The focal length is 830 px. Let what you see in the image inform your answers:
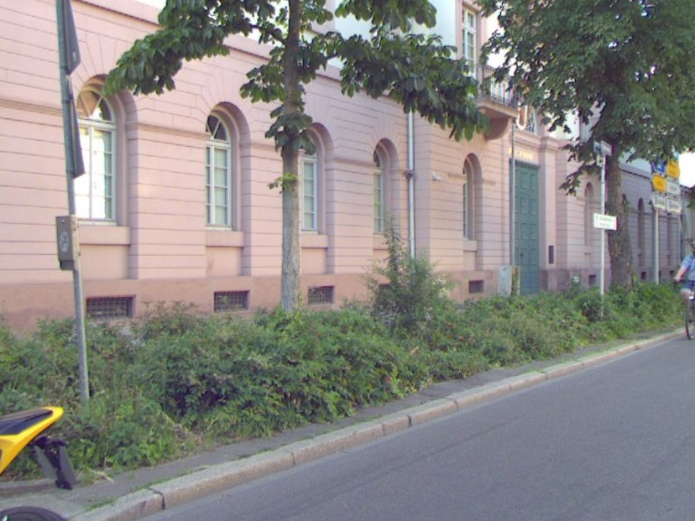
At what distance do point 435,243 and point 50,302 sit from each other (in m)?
12.0

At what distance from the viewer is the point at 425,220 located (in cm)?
2227

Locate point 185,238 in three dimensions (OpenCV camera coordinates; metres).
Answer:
(-2.99, -0.39, 15.19)

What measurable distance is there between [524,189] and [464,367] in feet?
66.0

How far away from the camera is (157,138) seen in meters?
14.6

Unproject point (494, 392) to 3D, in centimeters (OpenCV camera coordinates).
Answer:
(166, 143, 963)

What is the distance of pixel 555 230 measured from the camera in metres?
31.3

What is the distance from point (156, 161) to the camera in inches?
575

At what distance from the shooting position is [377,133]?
68.7ft

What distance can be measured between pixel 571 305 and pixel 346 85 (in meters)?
7.76

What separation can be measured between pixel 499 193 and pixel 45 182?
1626cm

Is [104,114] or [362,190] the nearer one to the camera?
[104,114]

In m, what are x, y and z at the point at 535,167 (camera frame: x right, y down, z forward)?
(6.69, -3.21, 30.40)

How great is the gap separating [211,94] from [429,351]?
7.15m

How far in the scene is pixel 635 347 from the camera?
14.6 meters

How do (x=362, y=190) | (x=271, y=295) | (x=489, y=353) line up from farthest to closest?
(x=362, y=190)
(x=271, y=295)
(x=489, y=353)

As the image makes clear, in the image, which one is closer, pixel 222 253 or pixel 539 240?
pixel 222 253

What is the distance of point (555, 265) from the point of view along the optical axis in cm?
3102

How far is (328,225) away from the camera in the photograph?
19.5 m

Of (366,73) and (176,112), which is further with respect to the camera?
(176,112)

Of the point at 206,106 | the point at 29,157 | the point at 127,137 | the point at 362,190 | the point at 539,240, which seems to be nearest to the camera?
the point at 29,157

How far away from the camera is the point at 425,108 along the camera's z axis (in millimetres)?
9805

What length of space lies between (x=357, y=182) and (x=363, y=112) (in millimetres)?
1684
